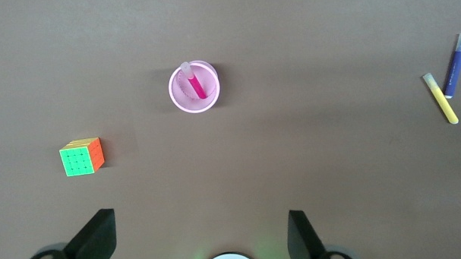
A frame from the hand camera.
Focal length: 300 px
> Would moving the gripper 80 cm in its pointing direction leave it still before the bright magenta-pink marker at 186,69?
No.
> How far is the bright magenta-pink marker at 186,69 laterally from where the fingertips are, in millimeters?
To line the gripper up with the bright magenta-pink marker at 186,69, it needs to move 47 mm left.
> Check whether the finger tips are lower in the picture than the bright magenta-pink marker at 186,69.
Yes.
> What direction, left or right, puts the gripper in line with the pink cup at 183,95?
Measured against the claw, the pink cup at 183,95 lies left.
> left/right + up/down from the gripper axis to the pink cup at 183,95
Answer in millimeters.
The alignment correction needed for the pink cup at 183,95 in the tool frame is 64 mm left and 70 mm up.
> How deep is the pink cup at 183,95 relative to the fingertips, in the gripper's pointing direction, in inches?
In the gripper's forward direction, the gap from the tips to the pink cup at 183,95 measures 17 in.
